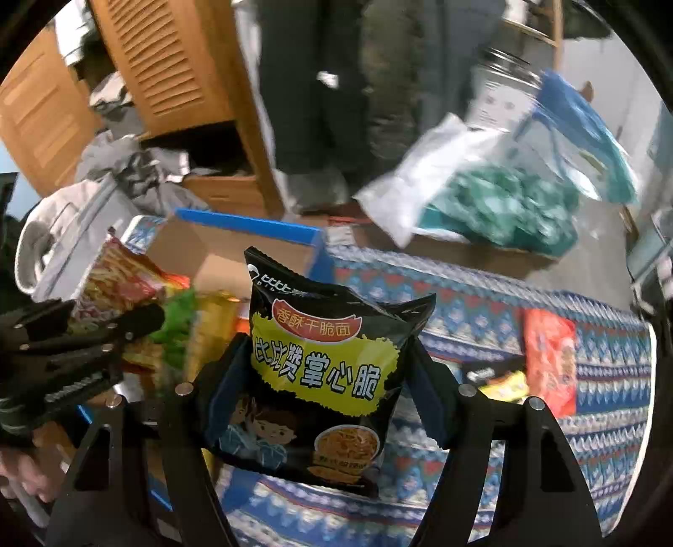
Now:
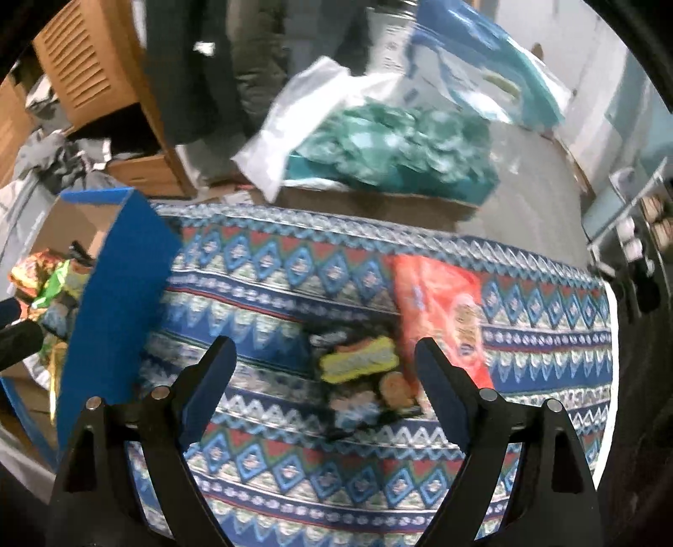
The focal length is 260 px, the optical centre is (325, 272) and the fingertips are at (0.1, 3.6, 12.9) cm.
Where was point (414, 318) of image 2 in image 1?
[537, 357]
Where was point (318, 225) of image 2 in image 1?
[469, 280]
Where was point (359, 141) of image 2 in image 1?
[492, 205]
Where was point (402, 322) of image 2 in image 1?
[527, 361]
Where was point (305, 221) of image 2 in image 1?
[458, 275]
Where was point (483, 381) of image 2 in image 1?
[572, 404]
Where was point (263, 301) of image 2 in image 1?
[429, 345]
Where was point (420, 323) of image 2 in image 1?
[541, 361]
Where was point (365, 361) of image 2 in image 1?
[508, 391]
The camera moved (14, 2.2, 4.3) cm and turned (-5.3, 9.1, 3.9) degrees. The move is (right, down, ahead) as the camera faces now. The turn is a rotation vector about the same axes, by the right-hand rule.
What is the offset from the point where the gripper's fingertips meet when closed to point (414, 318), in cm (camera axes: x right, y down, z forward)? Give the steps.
Match in image 1: (537, 357)
Lens distortion: too large to triangulate
Estimated depth: about 22.3 cm
Right of the camera: about 8.0 cm
Down from the camera: about 4.2 cm
Offset = (right, down, depth) - fingertips = (8.0, 4.2, 22.3) - (0.1, 3.6, 12.9) = (7.9, 0.6, 9.4) cm
Between the fingers? no
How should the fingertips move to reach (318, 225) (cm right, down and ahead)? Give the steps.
Match in image 1: (469, 280)
Lens distortion: too large to triangulate
Estimated depth: about 27.5 cm
Right of the camera = (x - centre x) * depth / focal length = (318 - 325) * 27.5 / 260 = -0.7 cm
Down from the camera = (y - centre y) * depth / focal length = (225 - 272) * 27.5 / 260 = -5.0 cm
Offset = (right, down, depth) - fingertips = (-0.7, -5.0, 27.5) - (0.1, 3.6, 12.9) = (-0.8, -8.6, 14.6) cm
Between the fingers? no
